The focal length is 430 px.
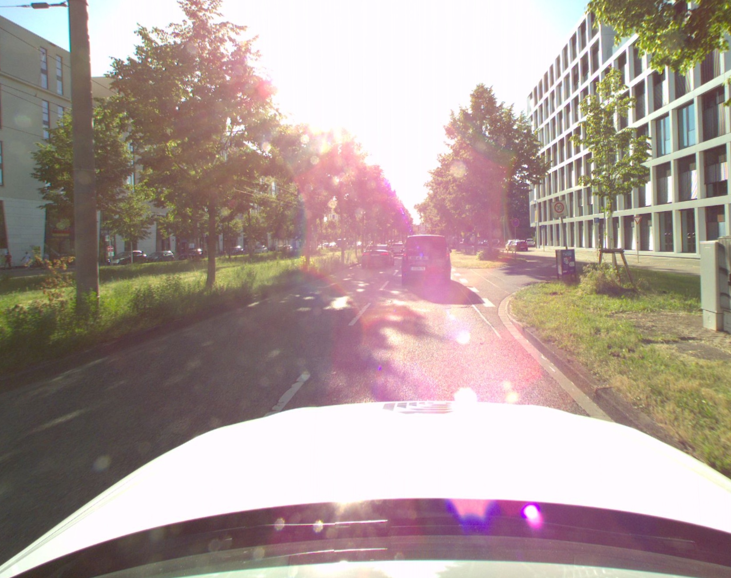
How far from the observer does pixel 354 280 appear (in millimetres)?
17007

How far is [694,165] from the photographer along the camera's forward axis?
80.1 feet

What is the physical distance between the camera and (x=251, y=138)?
11346 mm

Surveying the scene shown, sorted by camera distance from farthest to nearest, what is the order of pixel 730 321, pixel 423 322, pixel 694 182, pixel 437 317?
1. pixel 694 182
2. pixel 437 317
3. pixel 423 322
4. pixel 730 321

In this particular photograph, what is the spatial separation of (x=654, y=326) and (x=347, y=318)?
17.8 ft

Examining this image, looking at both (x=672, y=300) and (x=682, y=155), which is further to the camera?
(x=682, y=155)

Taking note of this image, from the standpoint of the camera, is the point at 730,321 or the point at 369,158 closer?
the point at 730,321

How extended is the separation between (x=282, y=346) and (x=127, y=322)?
113 inches

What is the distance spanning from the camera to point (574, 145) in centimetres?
1065

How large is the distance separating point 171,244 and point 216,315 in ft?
236

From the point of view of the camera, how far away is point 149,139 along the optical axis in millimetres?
10754

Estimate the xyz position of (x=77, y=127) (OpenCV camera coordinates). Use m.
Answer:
(-5.06, -2.85, 7.89)

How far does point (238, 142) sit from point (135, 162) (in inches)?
108

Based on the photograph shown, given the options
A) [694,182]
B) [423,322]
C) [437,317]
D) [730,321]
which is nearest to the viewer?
[730,321]

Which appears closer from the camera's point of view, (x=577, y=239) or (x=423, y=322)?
(x=423, y=322)

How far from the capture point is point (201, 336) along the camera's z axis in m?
7.62

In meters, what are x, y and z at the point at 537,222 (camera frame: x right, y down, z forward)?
(26.00, -9.80, 61.08)

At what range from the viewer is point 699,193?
2384 cm

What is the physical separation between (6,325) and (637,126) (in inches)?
502

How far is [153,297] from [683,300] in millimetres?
10457

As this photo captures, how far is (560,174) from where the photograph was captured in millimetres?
49733

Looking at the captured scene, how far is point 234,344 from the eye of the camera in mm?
6871

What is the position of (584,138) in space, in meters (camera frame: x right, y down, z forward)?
(5.81, -3.92, 10.36)
